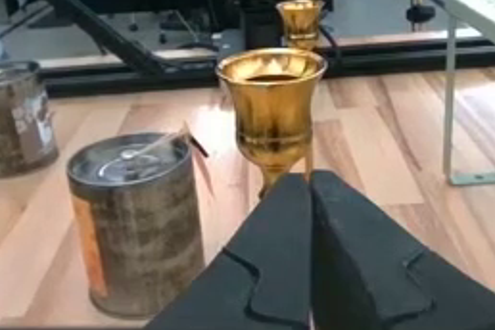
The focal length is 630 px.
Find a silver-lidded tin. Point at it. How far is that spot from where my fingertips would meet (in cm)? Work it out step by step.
Where the fingertips would meet: at (310, 199), depth ~ 10.9 cm
Silver-lidded tin: at (131, 171), depth ~ 35.1 cm
Forward = object depth - fingertip depth = 35.1 - 10.9 = 24.2 cm
Right of the fingertips ~ -7.7 cm
Down from the fingertips ~ 2.6 cm
Total distance = sqrt(forward**2 + right**2 + down**2) = sqrt(24.2**2 + (-7.7)**2 + 2.6**2) = 25.5 cm
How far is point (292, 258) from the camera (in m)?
0.073
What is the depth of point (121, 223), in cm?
34.5
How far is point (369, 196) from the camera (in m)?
0.488
